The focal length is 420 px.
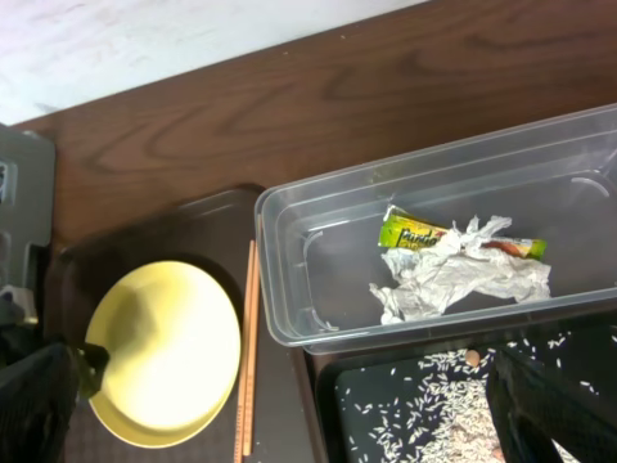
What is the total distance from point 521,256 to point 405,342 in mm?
123

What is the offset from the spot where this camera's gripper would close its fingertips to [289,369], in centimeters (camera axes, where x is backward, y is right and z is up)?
(-30.8, -1.1, -9.9)

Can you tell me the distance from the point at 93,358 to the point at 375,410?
28.3 centimetres

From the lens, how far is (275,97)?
509mm

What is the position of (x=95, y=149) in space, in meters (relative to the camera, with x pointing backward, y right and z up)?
(-0.552, -0.293, 0.112)

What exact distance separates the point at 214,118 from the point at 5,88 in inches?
11.83

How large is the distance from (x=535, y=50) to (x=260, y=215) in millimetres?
344

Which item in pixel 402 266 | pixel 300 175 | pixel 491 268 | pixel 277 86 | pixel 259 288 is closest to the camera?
pixel 491 268

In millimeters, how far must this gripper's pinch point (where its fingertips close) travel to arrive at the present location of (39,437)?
51

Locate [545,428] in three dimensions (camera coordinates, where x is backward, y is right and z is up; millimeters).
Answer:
(-75, 41, -34)

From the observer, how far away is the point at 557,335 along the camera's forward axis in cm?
36.5

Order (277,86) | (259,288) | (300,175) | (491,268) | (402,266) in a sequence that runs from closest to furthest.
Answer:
(491,268)
(402,266)
(259,288)
(300,175)
(277,86)

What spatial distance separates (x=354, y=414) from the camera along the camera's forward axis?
0.38m

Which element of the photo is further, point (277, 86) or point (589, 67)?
point (277, 86)

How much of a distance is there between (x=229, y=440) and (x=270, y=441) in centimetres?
4.2

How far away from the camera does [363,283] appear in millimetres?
413

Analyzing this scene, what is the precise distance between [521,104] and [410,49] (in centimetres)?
13.6

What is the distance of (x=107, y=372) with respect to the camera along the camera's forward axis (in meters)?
0.44

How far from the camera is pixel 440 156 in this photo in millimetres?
377

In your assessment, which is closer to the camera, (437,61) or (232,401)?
(232,401)

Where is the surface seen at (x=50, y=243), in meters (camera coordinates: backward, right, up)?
(-0.520, -0.338, -0.016)

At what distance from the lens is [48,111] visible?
0.59 metres

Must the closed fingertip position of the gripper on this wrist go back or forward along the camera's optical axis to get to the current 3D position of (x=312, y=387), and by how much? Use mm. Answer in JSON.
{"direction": "forward", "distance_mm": 295}

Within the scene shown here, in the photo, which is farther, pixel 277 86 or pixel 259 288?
pixel 277 86

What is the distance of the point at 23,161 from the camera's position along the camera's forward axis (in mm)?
510

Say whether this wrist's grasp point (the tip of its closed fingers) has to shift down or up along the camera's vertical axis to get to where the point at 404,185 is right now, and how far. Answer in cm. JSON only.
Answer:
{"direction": "up", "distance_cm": 7.8}

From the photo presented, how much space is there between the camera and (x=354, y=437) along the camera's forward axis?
374 mm
